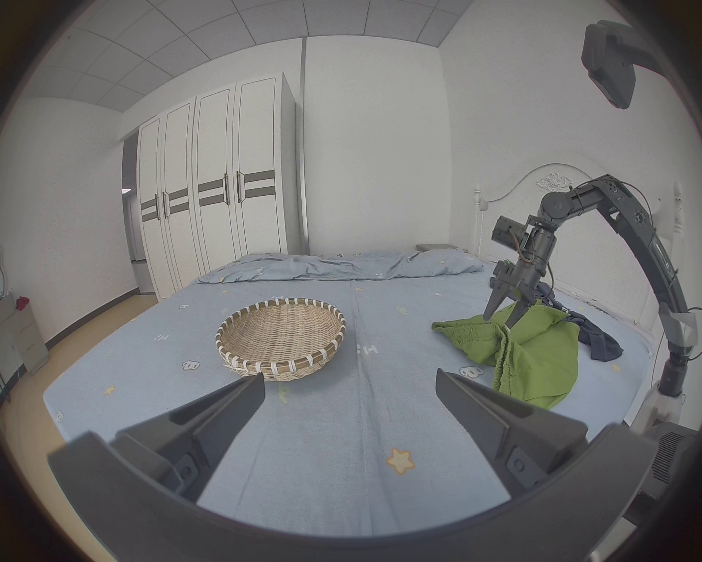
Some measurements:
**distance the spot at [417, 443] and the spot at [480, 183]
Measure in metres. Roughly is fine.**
1.7 meters

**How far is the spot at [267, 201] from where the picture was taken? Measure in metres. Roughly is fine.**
1.3 meters

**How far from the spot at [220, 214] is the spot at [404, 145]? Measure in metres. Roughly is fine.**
1.8 meters

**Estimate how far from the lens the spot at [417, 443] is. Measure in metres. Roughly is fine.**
0.2 meters

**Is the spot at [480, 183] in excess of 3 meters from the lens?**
nope

